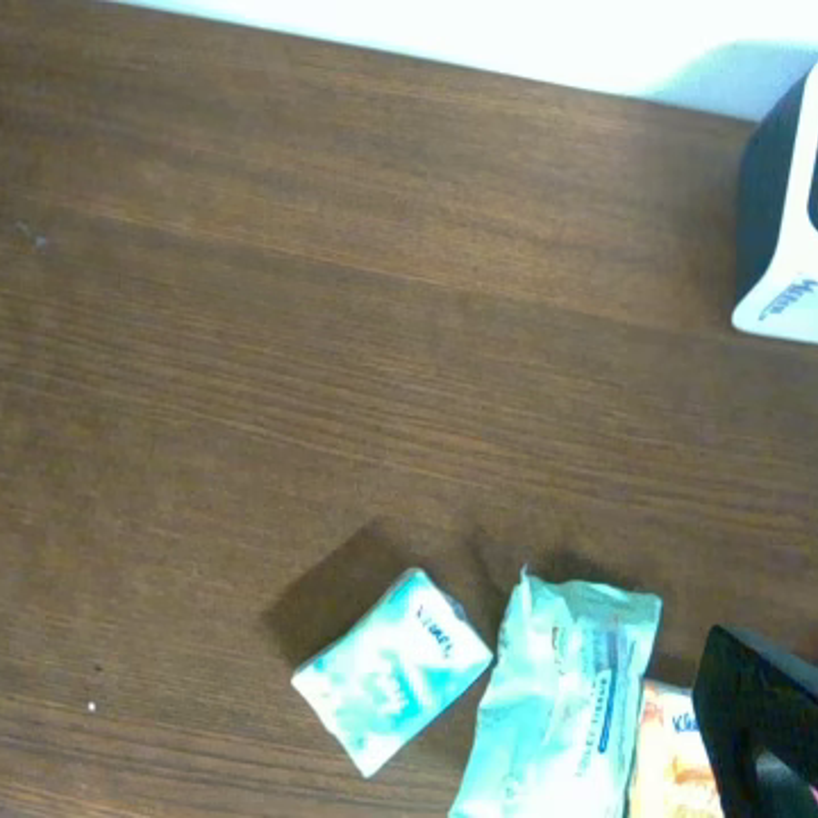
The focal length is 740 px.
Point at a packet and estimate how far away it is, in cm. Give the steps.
Position in the image: (394, 671)
Edge pixels: (327, 729), (460, 608)
Size in the image = √((460 - 327)² + (729 - 608)²) = 180 px
Actual size ≈ 7.7 cm
Distance = focal length × actual size / size in the image = 740 × 7.7 / 180 = 31.7 cm
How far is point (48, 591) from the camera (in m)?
0.351
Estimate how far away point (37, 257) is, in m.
0.403
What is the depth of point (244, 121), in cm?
43.3
